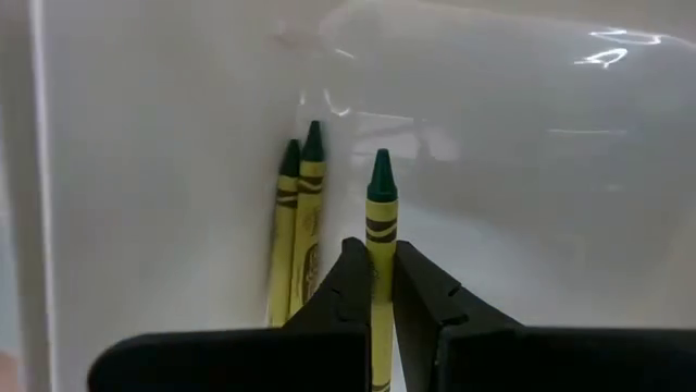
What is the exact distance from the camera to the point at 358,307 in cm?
6.4

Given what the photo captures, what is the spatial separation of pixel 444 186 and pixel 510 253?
0.102 feet

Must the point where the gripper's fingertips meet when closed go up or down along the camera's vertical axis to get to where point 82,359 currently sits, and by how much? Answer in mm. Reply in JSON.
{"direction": "down", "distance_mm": 21}

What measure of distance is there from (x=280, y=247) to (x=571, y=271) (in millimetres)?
104

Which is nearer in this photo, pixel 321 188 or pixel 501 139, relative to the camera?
pixel 501 139

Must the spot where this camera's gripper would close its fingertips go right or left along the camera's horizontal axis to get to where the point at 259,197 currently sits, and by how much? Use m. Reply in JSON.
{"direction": "left", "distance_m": 0.046}

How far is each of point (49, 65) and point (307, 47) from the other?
0.259ft

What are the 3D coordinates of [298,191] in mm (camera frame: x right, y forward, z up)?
(-21, 134, 2)

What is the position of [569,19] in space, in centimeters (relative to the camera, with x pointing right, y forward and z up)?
(6.1, 9.9, 5.0)

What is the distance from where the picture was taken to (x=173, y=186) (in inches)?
3.73

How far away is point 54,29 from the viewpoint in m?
0.064

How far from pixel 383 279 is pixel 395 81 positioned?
2.78 inches

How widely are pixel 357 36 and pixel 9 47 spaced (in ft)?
0.293

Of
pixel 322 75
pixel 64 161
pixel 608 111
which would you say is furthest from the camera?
pixel 322 75

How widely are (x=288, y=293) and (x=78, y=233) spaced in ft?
0.278

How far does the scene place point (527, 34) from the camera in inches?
4.07

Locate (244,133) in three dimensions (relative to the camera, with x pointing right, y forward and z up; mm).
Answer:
(-36, 115, 20)

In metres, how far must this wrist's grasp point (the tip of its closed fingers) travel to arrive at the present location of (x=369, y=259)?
0.019

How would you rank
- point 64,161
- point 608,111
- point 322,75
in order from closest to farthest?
point 64,161 → point 608,111 → point 322,75

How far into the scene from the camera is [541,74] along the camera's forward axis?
104mm

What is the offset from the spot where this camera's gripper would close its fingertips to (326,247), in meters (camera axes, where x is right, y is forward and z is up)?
(-0.022, 0.032, -0.002)

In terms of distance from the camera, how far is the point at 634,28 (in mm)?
95

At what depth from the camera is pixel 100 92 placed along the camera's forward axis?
0.238 feet

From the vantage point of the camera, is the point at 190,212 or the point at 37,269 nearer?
the point at 37,269

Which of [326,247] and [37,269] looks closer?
[37,269]

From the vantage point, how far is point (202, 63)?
94 millimetres

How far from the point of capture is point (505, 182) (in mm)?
113
